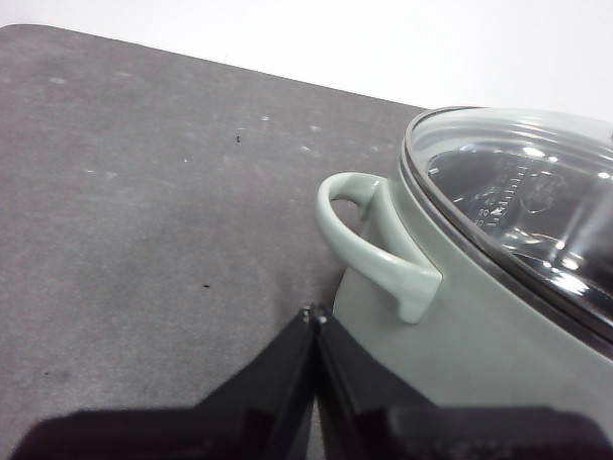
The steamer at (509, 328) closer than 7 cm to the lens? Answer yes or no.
No.
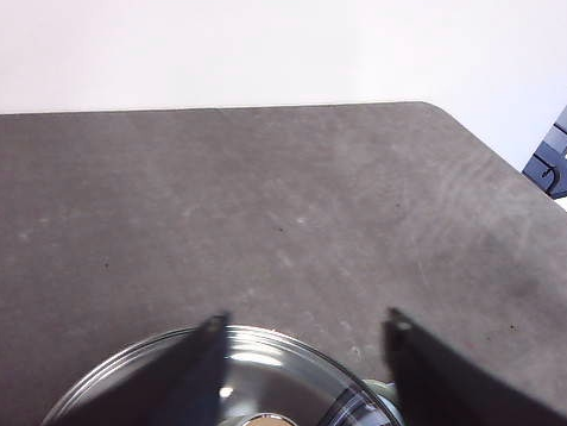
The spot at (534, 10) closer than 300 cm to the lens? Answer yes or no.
Yes.
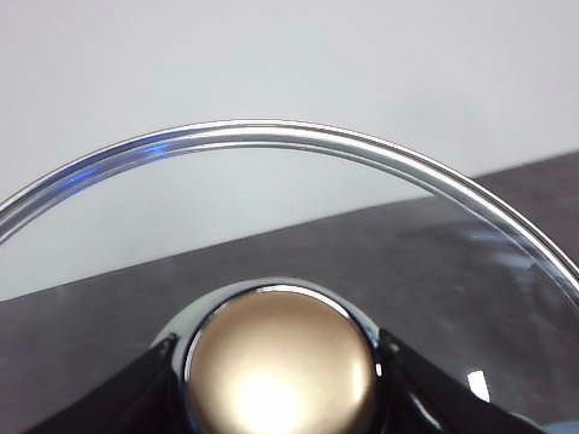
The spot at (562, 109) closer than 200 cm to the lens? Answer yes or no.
Yes.
